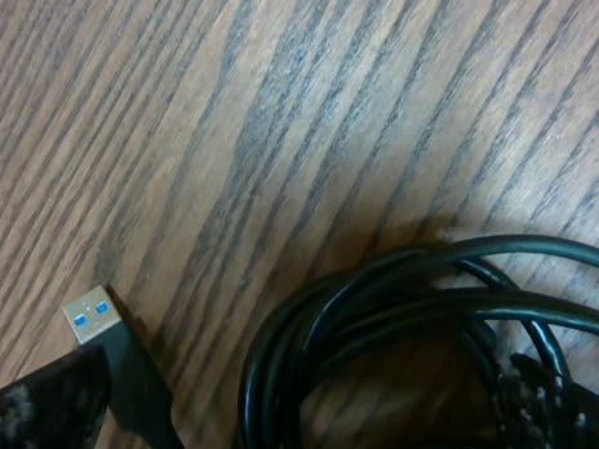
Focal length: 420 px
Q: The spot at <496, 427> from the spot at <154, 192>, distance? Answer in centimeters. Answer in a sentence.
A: The distance from the spot at <496, 427> to the spot at <154, 192> is 10.9cm.
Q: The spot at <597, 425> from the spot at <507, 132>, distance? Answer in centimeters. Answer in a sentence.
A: The distance from the spot at <597, 425> to the spot at <507, 132> is 6.5cm.
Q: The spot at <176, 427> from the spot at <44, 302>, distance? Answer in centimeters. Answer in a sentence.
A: The distance from the spot at <176, 427> to the spot at <44, 302> is 5.4cm.
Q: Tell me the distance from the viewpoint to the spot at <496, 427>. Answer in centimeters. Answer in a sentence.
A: The spot at <496, 427> is at a depth of 10.3cm.
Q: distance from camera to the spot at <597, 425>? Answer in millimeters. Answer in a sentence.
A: The camera is separated from the spot at <597, 425> by 65mm.
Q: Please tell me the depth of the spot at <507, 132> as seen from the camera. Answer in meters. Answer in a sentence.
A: The range from the camera to the spot at <507, 132> is 0.101m.
